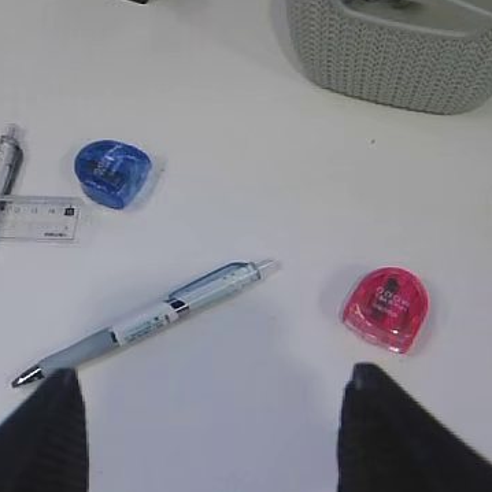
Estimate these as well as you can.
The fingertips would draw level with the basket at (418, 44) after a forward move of 26 centimetres.
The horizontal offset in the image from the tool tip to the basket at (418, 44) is 12 centimetres to the right.
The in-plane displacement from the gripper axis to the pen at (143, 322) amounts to 3 centimetres to the left and 11 centimetres down.
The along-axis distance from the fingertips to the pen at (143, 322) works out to 20 centimetres.
